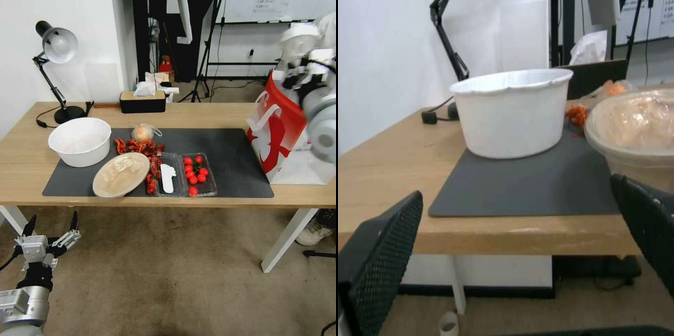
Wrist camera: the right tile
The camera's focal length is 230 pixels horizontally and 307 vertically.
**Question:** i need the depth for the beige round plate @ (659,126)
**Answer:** approximately 29.9cm

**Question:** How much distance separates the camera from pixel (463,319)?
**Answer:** approximately 105.9cm

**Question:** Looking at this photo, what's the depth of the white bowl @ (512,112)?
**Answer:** approximately 35.0cm

